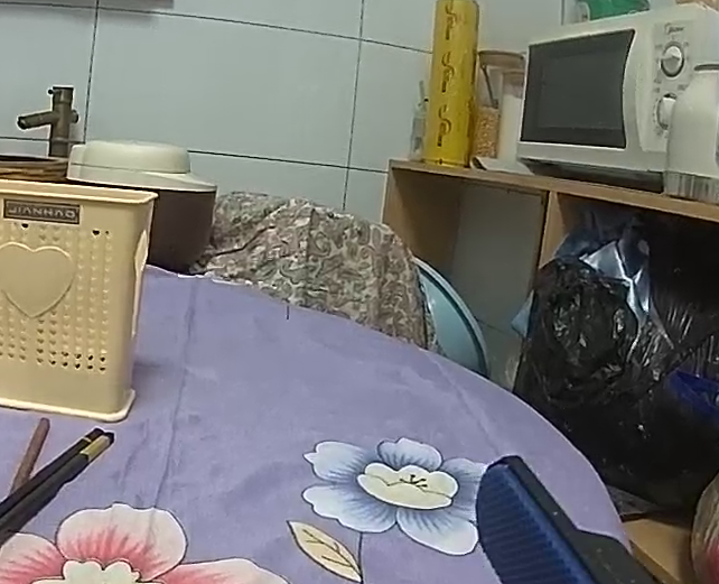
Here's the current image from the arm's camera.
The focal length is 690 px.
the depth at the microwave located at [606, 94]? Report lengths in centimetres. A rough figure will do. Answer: 101
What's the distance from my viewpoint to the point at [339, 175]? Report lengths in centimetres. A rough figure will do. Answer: 155
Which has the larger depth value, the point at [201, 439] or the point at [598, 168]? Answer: point at [598, 168]
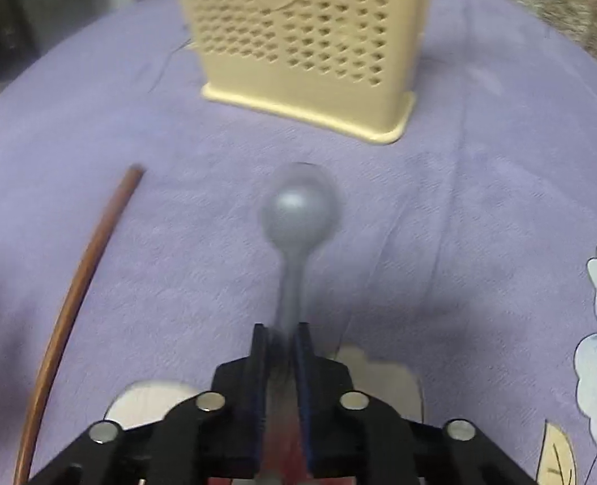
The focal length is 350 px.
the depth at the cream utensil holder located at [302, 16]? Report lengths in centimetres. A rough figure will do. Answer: 14
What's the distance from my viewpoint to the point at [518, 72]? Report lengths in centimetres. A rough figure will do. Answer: 23
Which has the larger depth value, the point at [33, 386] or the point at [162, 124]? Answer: point at [162, 124]
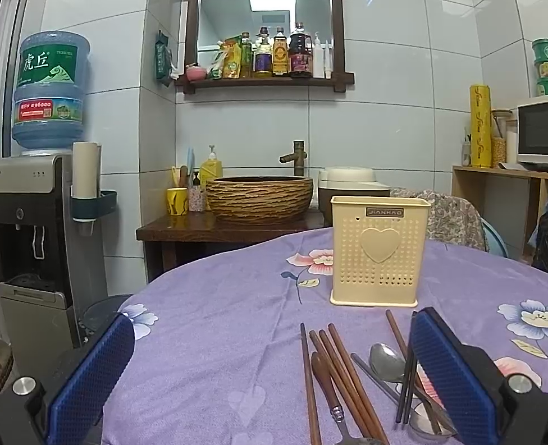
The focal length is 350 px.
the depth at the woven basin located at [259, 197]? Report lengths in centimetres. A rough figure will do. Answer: 107
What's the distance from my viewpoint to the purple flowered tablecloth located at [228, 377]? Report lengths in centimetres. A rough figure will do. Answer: 32
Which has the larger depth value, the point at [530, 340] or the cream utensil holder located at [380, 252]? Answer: cream utensil holder located at [380, 252]
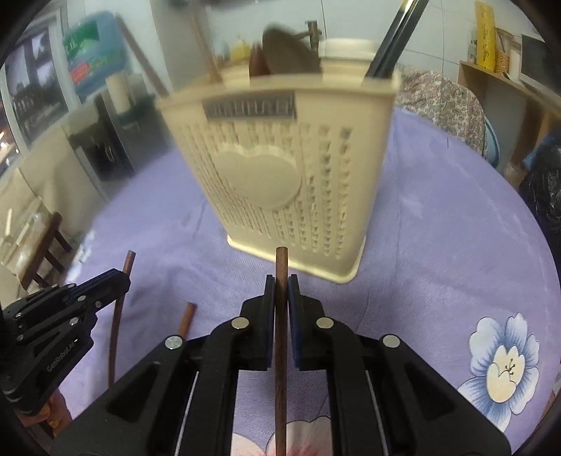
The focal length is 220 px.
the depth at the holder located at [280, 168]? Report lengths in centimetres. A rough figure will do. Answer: 11
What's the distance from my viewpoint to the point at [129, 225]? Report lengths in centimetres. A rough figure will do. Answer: 27
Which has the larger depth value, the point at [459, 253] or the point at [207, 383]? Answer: point at [459, 253]
